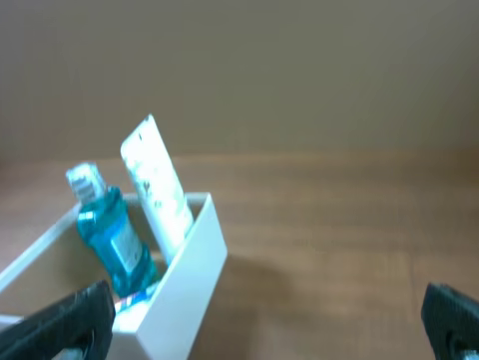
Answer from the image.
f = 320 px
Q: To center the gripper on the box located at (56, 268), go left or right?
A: Left.
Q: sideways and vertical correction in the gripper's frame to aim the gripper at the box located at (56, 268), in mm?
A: Left 267 mm; down 188 mm.
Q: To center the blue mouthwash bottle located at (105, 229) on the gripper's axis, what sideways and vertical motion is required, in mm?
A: Left 185 mm; down 121 mm.
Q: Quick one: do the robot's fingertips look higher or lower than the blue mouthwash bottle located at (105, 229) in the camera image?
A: Lower.
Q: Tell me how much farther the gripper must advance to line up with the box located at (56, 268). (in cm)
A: About 23.4 cm.
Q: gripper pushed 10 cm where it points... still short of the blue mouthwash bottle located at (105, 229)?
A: Yes.
